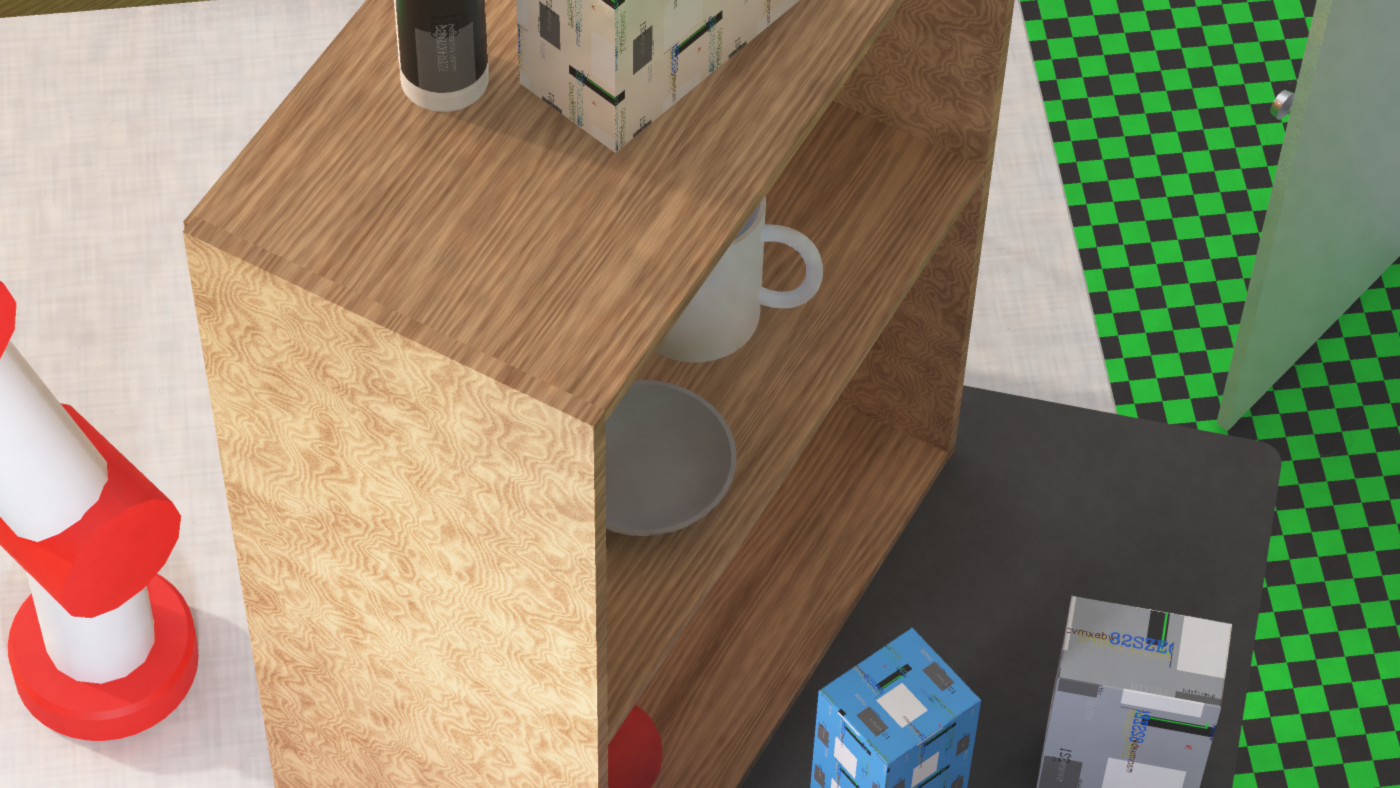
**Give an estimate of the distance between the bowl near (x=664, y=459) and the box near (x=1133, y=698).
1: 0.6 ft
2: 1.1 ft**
2

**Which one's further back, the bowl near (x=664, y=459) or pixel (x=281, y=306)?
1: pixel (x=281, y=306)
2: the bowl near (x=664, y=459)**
2

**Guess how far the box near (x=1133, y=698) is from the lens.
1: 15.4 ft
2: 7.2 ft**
2

